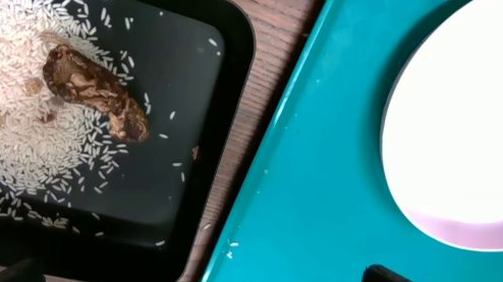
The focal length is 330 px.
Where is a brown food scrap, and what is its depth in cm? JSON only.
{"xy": [78, 79], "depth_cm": 18.8}
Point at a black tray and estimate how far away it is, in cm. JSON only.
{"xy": [149, 209], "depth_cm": 24.3}
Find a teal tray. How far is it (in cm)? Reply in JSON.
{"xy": [317, 225], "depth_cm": 26.0}
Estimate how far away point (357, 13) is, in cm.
21.5
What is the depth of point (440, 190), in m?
0.255
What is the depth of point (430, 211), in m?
0.259
